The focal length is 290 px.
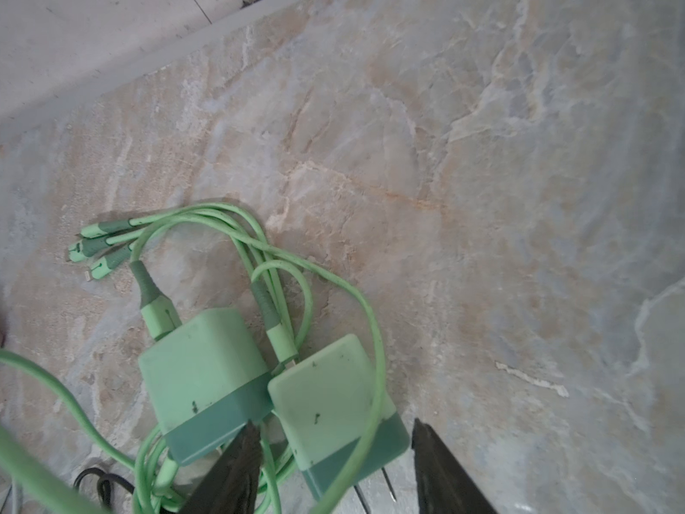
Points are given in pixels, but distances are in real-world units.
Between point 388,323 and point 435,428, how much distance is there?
0.047m

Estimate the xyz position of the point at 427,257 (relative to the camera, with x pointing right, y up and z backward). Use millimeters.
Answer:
(38, -1, -131)

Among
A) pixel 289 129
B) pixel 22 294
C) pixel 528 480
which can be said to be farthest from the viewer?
pixel 22 294

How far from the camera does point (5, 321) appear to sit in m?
0.189

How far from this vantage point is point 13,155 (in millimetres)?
201

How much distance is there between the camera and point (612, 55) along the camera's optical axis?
12.4 centimetres

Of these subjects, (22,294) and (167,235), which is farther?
(22,294)

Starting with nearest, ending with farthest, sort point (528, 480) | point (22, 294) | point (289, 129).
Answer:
point (528, 480) < point (289, 129) < point (22, 294)

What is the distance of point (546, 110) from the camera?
127 millimetres

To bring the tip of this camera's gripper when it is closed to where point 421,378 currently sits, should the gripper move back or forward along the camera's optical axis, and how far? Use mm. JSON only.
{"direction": "forward", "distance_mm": 36}

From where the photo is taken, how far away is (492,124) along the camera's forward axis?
131mm

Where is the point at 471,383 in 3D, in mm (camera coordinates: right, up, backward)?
(55, -51, -122)

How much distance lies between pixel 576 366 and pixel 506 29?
0.136 metres

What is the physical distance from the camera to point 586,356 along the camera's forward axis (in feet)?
0.373

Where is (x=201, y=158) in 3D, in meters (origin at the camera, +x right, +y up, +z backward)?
(-0.080, 0.051, -0.164)

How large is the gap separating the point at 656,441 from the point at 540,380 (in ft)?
0.136

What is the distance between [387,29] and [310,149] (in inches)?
2.53

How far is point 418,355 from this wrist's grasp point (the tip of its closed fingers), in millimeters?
55

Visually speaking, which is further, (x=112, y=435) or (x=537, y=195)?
(x=112, y=435)

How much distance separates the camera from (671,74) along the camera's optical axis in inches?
4.66

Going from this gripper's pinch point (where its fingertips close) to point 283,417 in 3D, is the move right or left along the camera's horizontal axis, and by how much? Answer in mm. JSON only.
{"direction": "left", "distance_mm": 19}

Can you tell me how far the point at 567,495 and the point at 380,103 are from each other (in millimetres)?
174

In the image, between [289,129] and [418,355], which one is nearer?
[418,355]

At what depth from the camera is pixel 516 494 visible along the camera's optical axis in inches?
4.47

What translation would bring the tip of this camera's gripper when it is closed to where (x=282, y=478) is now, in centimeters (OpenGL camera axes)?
(-2.5, -4.1, -3.8)

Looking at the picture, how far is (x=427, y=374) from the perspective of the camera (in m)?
0.126

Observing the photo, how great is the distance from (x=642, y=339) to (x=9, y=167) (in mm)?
371
